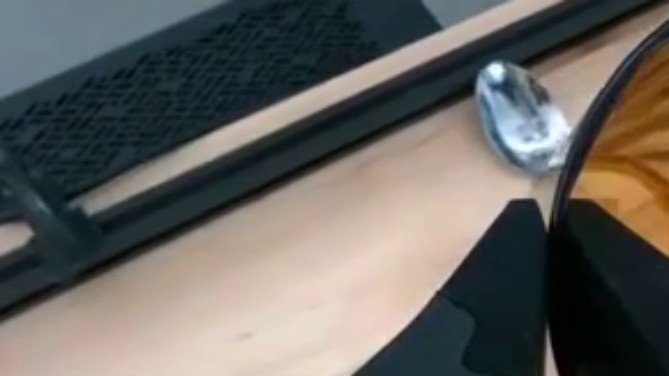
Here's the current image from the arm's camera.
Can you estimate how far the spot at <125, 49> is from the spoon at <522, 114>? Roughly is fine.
52 centimeters.
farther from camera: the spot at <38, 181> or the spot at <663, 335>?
The spot at <38, 181>.
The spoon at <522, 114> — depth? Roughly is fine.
37 centimeters.
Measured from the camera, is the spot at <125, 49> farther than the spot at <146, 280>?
Yes.
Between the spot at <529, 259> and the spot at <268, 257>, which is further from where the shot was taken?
The spot at <268, 257>.
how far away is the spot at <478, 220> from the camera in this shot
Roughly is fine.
37 centimeters.
